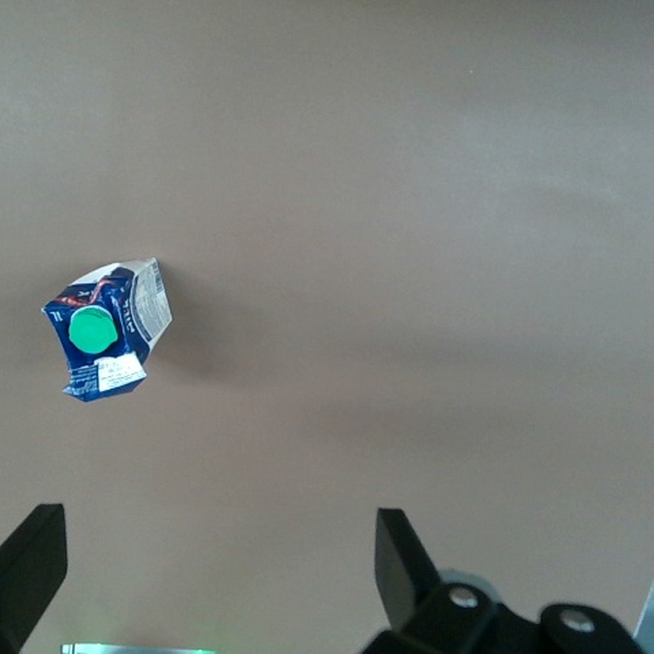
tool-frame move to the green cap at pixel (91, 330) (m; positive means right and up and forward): -0.107, +0.034, +0.216
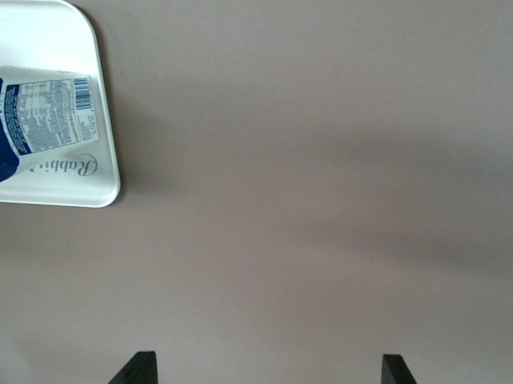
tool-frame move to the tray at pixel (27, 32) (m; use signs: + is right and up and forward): -0.266, +0.231, +0.257
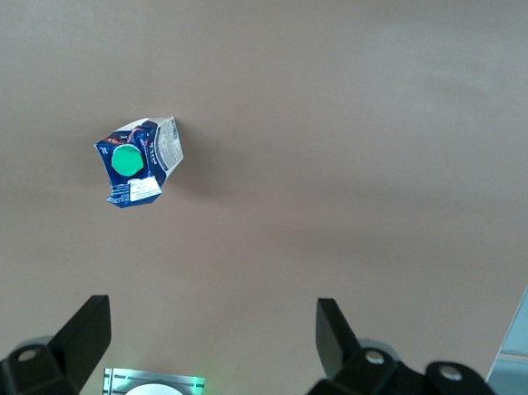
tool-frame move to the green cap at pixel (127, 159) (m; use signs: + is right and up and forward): -0.107, +0.055, +0.220
